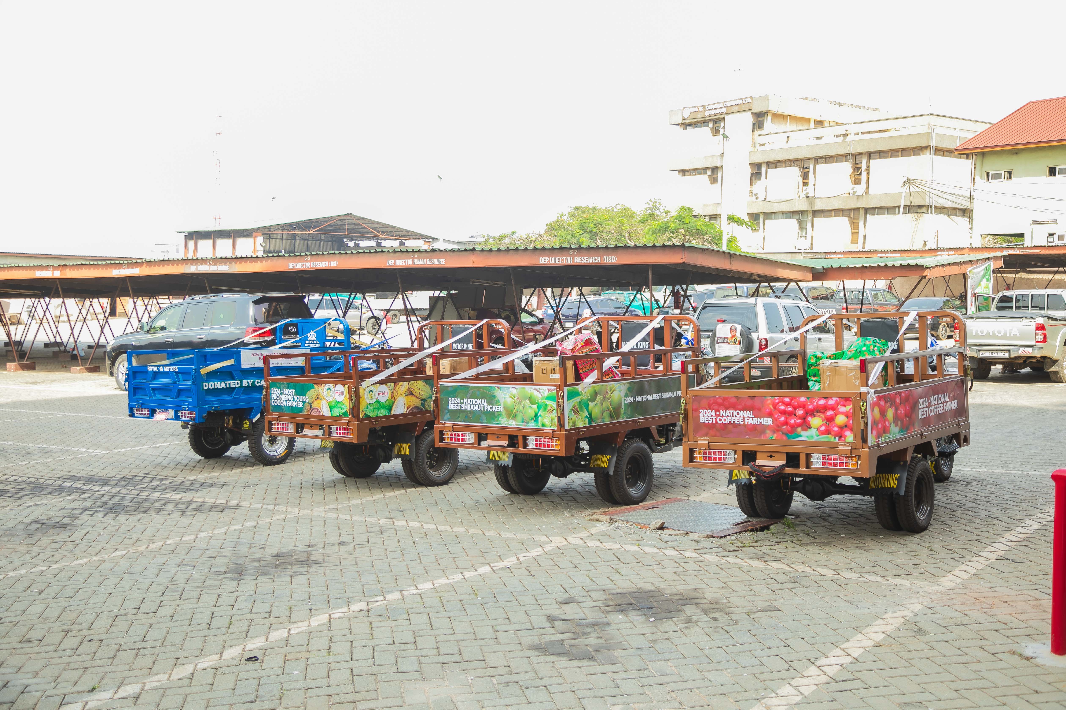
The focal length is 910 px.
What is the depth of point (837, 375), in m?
7.359
